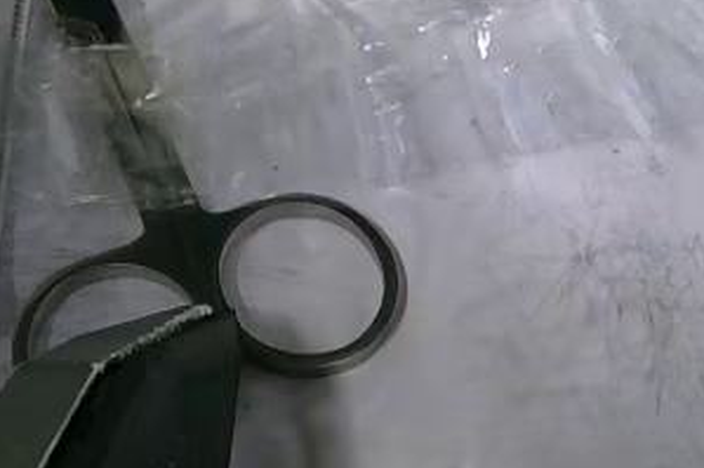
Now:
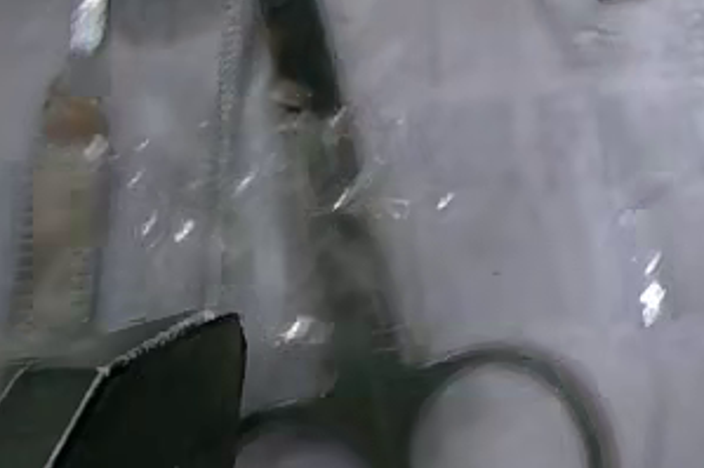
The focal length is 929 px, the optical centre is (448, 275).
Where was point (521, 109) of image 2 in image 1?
[296, 33]
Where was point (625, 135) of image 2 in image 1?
[388, 46]
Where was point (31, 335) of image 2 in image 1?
out of view
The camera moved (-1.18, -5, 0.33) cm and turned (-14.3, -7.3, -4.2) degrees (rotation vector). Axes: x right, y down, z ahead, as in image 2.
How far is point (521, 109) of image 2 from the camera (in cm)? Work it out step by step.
Match in image 1: (296, 33)
Lens distortion: small
With the camera's turn undone = (296, 33) rotated by (14.3, 7.3, 4.2) degrees = (435, -241)
Shift in y = -241 − 109 = -350 px
Pixels from centre = -241 − 275 = -516 px
Depth = (focal length × move down − pixels from centre × move ahead) ÷ shift = (929 × (-5) − (-516) × 0.33) ÷ (-350) = (-4645 − (-170.28)) ÷ (-350) = -4474.72 ÷ (-350) = 12.8 cm
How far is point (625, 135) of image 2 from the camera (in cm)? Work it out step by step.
Match in image 1: (388, 46)
Lens distortion: small
With the camera's turn undone = (388, 46) rotated by (14.3, 7.3, 4.2) degrees = (535, -222)
Shift in y = -222 − 135 = -357 px
Pixels from centre = -222 − 275 = -497 px
Depth = (focal length × move down − pixels from centre × move ahead) ÷ shift = (929 × (-5) − (-497) × 0.33) ÷ (-357) = (-4645 − (-164.01)) ÷ (-357) = -4480.99 ÷ (-357) = 12.6 cm
